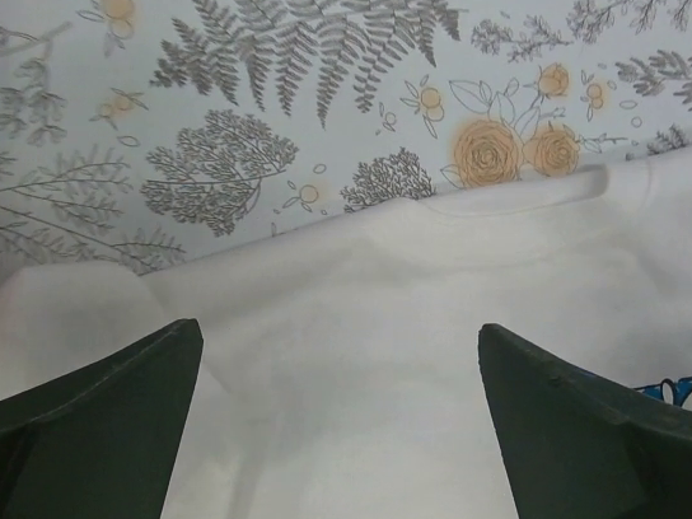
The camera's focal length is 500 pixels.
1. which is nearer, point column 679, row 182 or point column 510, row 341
Point column 510, row 341, by the look of it.
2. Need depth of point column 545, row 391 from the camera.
Close to 100 mm.
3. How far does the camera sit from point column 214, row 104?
About 240 mm.
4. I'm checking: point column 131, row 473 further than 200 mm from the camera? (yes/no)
no
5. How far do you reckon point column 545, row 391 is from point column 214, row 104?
That's roughly 201 mm.
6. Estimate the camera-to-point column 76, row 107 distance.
The depth is 228 mm.
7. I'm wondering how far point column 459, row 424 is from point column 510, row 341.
The distance is about 166 mm.
